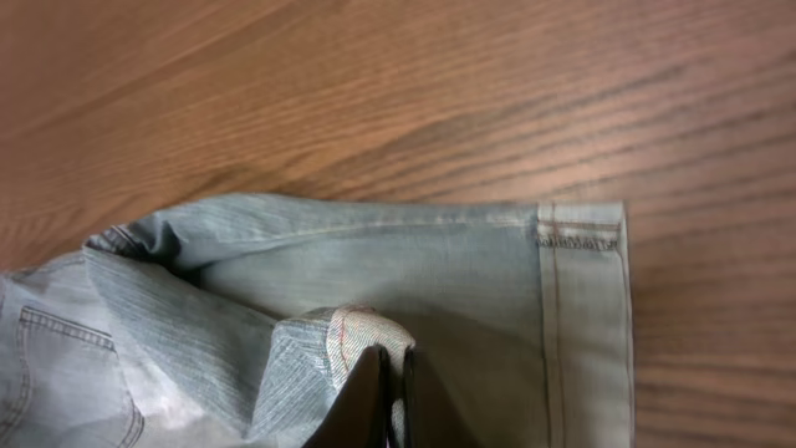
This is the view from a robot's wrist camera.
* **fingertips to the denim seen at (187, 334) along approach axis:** 4.3 inches.
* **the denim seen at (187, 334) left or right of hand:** Left.
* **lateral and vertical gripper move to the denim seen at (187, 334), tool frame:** 4.7 inches left and 3.2 inches down.
